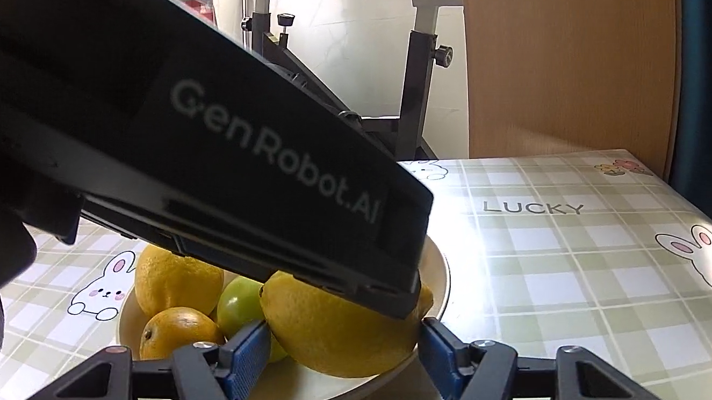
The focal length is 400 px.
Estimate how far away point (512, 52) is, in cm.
47.4
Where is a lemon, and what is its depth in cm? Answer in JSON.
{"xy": [333, 336], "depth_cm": 11.9}
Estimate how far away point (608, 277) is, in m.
0.218
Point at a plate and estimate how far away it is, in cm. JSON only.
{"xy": [289, 392], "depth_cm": 17.9}
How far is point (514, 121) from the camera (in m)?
0.525
